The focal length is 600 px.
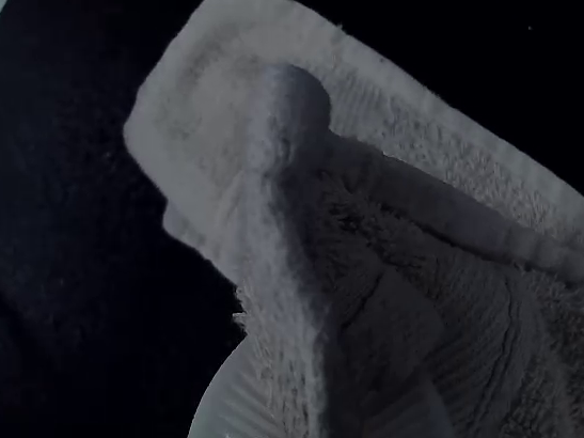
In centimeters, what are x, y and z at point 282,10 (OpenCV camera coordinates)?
(-0.5, -8.5, 22.9)

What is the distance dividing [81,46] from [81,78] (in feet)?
0.091

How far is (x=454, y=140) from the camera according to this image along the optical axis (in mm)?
184

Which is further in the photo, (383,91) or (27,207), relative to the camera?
(27,207)

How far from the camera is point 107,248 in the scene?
0.270 meters

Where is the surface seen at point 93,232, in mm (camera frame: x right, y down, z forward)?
(-99, 6, 278)

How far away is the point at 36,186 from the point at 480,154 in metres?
0.257

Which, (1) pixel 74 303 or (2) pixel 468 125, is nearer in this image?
(2) pixel 468 125

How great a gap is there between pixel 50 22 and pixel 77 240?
18.7 centimetres

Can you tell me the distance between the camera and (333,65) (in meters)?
0.215

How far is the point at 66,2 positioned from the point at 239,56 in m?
0.223

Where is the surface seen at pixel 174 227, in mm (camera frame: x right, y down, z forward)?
(-50, 3, 246)

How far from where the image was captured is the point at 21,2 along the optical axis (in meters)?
0.421

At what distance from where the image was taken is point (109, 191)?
0.278 metres

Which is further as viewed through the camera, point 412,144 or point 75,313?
point 75,313

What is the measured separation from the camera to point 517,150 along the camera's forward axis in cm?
17.2

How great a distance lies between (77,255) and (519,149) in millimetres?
215

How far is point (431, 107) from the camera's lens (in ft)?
0.627

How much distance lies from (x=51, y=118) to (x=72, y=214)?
0.254 feet

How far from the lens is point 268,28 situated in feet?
0.725

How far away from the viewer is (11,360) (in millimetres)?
303
